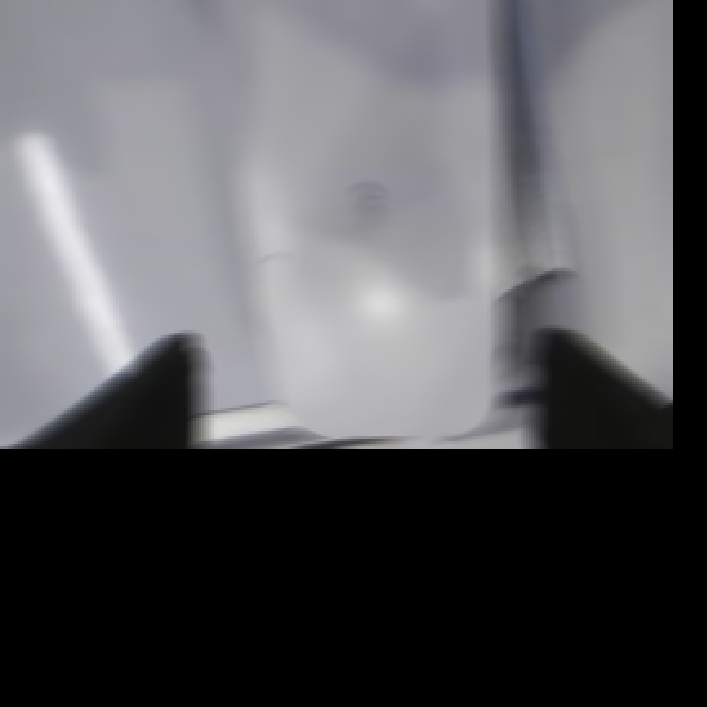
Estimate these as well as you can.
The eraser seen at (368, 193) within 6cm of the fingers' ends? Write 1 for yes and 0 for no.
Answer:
1
